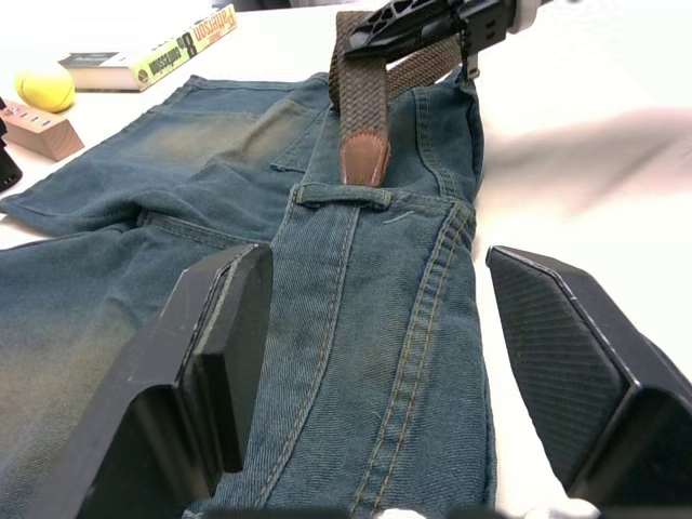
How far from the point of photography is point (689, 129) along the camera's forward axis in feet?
0.952

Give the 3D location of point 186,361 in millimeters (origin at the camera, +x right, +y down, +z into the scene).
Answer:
(-21, 14, 57)

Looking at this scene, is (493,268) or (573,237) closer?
(493,268)

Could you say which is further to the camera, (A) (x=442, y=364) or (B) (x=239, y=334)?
(A) (x=442, y=364)

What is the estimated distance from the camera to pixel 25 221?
34.0 centimetres

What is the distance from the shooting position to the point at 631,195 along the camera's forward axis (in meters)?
0.253

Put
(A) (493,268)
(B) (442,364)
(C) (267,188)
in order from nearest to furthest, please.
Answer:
(A) (493,268)
(B) (442,364)
(C) (267,188)

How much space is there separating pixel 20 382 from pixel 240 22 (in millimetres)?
718

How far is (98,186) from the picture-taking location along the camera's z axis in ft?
1.196

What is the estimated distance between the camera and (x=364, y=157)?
279 millimetres

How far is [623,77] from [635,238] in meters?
0.215

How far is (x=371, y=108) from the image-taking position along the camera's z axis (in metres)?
0.280

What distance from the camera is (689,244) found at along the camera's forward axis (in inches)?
8.57

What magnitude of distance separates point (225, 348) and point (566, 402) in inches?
2.13

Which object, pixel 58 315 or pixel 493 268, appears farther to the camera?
pixel 58 315

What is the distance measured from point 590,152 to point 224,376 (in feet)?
1.017

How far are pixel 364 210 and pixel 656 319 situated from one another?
16.0cm

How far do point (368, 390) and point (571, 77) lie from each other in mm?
356

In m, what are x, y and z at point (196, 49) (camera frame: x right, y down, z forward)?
(-0.222, -0.316, 0.634)

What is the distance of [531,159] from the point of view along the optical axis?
0.971 ft

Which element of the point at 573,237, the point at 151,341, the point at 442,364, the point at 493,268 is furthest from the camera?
the point at 573,237

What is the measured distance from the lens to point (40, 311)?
25.5cm

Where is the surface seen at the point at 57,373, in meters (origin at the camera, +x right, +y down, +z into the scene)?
(-0.148, 0.059, 0.218)
